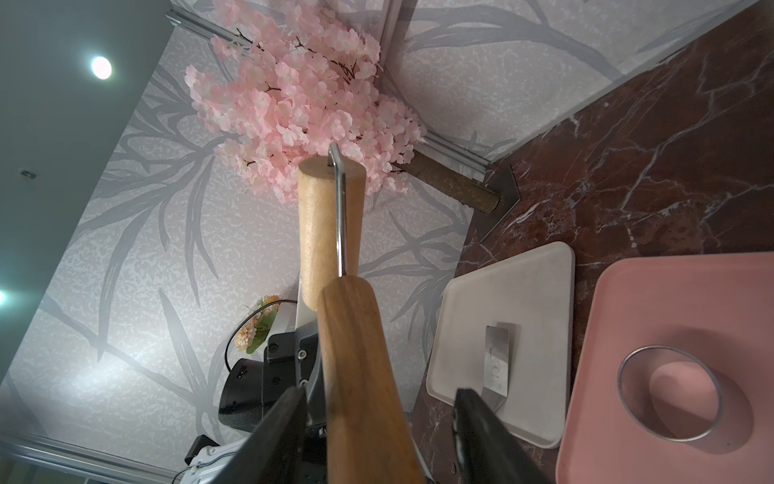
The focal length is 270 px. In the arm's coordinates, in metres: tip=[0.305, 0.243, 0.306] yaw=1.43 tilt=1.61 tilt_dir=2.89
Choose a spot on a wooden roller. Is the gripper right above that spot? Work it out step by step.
Wooden roller: at (372, 456)
Spot straight below the gripper: (380, 398)
Gap right in the picture ≈ 0.003 m
Gap up in the picture ≈ -0.022 m
Picture right, in the arm's axes = (cos(yaw), sin(yaw)) = (cos(1.43), sin(1.43)) = (0.140, 0.990)
Picture up, in the arm's axes = (-sin(yaw), cos(yaw)) = (-0.990, 0.140)
Move = gap right · picture right + gap up · picture up = 0.003 · (0.140, 0.990) + (-0.022) · (-0.990, 0.140) = (0.022, 0.000) m
Goal = tip + move = (0.305, 0.243) + (0.022, 0.000) = (0.327, 0.243) m
Distance to move = √(0.022² + 0.000²) = 0.022 m
Lined up (within 0.02 m)? 0.022 ≥ 0.02, so no
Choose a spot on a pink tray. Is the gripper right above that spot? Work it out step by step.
Pink tray: at (694, 303)
Spot straight below the gripper: (380, 398)
Gap right in the picture ≈ 0.064 m
Gap up in the picture ≈ 0.153 m
Picture right, in the arm's axes = (cos(yaw), sin(yaw)) = (cos(1.43), sin(1.43)) = (0.140, 0.990)
Picture up, in the arm's axes = (-sin(yaw), cos(yaw)) = (-0.990, 0.140)
Move = gap right · picture right + gap up · picture up = 0.064 · (0.140, 0.990) + 0.153 · (-0.990, 0.140) = (-0.143, 0.085) m
Goal = tip + move = (0.305, 0.243) + (-0.143, 0.085) = (0.162, 0.328) m
Distance to move = √((-0.143)² + 0.085²) = 0.166 m
Lined up (within 0.02 m)? 0.166 ≥ 0.02, so no
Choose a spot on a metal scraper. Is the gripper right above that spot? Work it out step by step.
Metal scraper: at (496, 341)
Spot straight below the gripper: (380, 398)
Gap right in the picture ≈ -0.135 m, ignoring height (the point only appears right of the landing spot because of the viewpoint)
Gap up in the picture ≈ 0.323 m
Picture right, in the arm's axes = (cos(yaw), sin(yaw)) = (cos(1.43), sin(1.43)) = (0.140, 0.990)
Picture up, in the arm's axes = (-sin(yaw), cos(yaw)) = (-0.990, 0.140)
Move = gap right · picture right + gap up · picture up = -0.135 · (0.140, 0.990) + 0.323 · (-0.990, 0.140) = (-0.339, -0.088) m
Goal = tip + move = (0.305, 0.243) + (-0.339, -0.088) = (-0.034, 0.155) m
Distance to move = √((-0.339)² + (-0.088)²) = 0.350 m
Lined up (within 0.02 m)? 0.350 ≥ 0.02, so no
